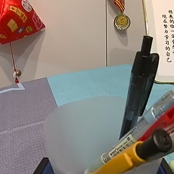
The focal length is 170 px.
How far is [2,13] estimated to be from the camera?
37.5 cm

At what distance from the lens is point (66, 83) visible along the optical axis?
386 mm

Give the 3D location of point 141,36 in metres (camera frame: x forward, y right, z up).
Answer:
(0.676, 0.221, 0.219)

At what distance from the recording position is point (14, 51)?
567mm

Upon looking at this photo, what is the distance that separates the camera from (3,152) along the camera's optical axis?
20.0 centimetres

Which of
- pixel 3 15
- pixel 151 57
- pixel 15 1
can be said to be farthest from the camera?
pixel 15 1

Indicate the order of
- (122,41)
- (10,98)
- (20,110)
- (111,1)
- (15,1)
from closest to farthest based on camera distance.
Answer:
1. (20,110)
2. (10,98)
3. (15,1)
4. (111,1)
5. (122,41)

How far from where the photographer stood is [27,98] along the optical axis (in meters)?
0.337

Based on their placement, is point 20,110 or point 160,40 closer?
point 20,110

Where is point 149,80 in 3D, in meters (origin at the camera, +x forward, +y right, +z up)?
(0.087, 0.033, 0.004)

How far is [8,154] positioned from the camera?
0.196 metres

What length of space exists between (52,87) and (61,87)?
2.2 centimetres

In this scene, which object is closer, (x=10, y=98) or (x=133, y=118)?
(x=133, y=118)

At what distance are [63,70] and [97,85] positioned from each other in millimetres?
312

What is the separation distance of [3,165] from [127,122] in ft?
0.552

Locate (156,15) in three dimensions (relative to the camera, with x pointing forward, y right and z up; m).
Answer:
(0.357, 0.155, 0.173)

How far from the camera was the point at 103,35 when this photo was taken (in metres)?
0.637

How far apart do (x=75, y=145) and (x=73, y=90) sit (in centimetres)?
23.3

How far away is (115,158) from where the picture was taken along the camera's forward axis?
71 millimetres

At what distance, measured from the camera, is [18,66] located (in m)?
0.592

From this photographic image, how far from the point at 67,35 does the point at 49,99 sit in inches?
13.68

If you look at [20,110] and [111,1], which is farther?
[111,1]

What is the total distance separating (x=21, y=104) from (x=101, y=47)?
16.74 inches
